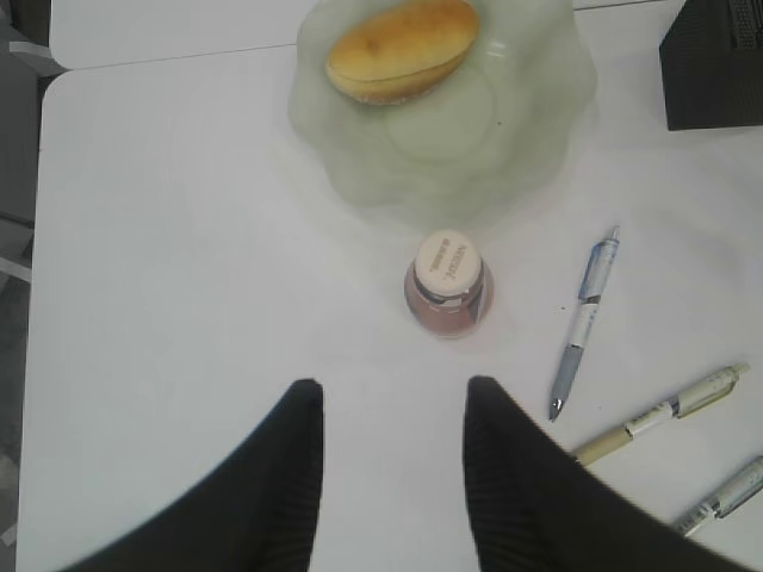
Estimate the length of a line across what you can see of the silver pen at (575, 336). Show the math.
True size ~ 14.6 cm
Opposite edges: (548, 416), (612, 228)
Apparent size = sqrt((612 - 548)**2 + (416 - 228)**2) = 199 px
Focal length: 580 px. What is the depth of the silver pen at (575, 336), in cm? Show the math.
Distance = focal length * true size / apparent size = 580 * 14.6 / 199 = 42.6 cm
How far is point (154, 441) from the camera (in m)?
0.45
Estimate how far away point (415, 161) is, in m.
0.46
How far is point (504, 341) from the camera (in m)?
0.43
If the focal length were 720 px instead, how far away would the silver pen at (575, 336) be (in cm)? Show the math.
Distance = focal length * true size / apparent size = 720 * 14.6 / 199 = 52.8 cm
